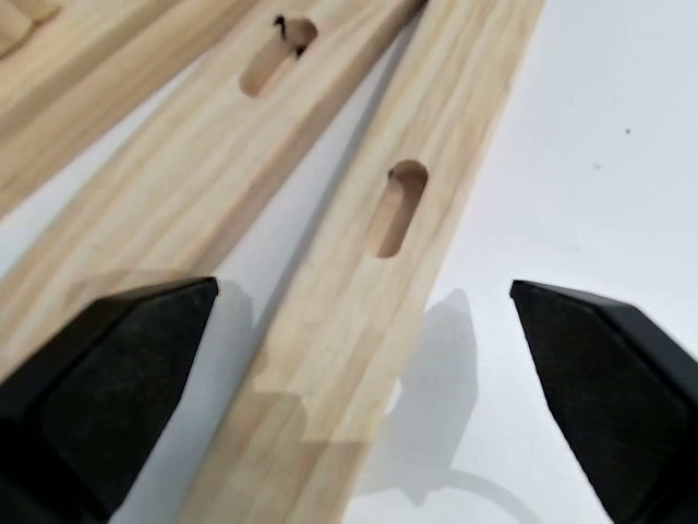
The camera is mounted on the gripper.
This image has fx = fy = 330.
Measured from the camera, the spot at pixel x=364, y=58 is 12.2 cm away.
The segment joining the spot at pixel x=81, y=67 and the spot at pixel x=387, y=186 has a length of 10.6 cm.
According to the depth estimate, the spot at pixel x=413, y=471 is 10.5 cm from the camera.
